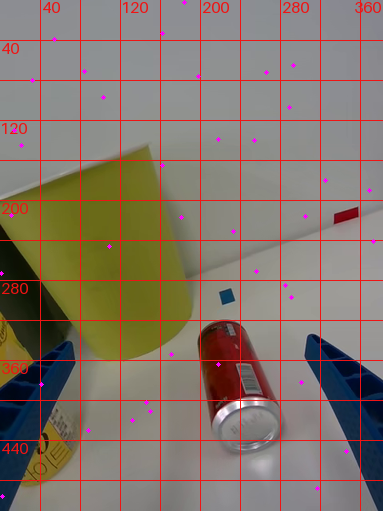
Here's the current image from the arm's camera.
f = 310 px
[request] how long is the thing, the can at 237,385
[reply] 4.4 inches
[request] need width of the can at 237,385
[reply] 1.9 inches
